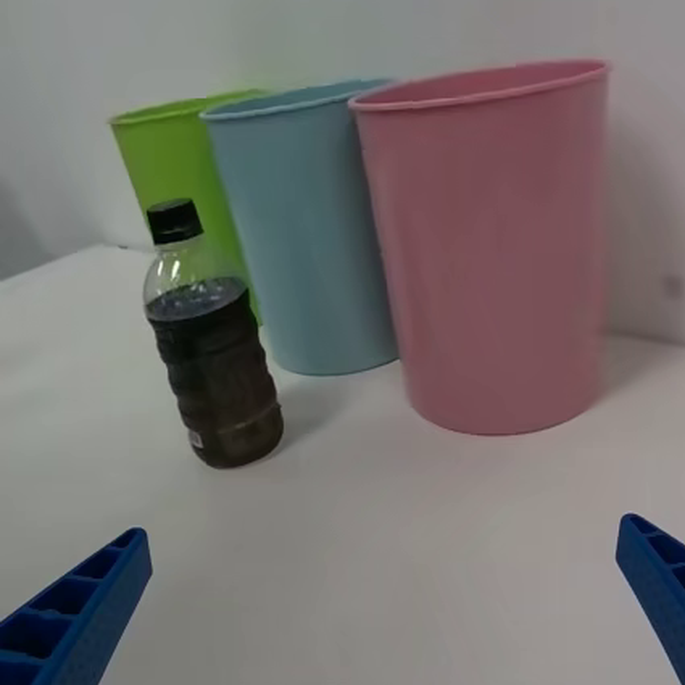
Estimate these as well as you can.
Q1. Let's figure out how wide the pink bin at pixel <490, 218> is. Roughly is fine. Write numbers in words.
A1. fourteen centimetres

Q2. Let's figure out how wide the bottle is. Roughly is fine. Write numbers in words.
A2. seven centimetres

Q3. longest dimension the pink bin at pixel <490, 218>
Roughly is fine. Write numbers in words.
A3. twenty-seven centimetres

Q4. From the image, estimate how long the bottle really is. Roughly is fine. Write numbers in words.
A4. eighteen centimetres

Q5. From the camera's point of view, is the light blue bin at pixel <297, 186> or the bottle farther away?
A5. the light blue bin

